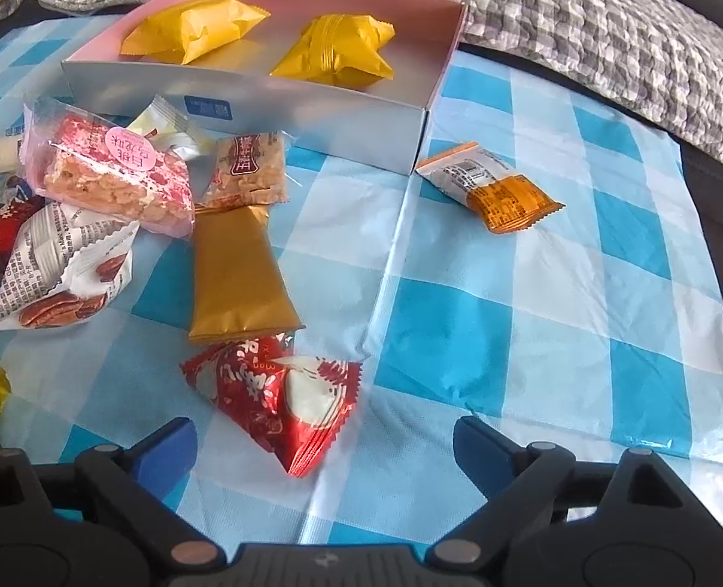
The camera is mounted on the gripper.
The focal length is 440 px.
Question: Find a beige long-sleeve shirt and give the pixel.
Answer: Not visible.

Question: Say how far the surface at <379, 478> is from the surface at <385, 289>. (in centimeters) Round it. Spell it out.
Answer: Eight centimetres.

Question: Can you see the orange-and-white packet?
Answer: Yes.

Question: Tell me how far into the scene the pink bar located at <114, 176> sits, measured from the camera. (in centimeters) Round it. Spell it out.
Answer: Sixteen centimetres.

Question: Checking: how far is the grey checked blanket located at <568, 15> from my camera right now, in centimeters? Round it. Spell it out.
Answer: Thirty-two centimetres.

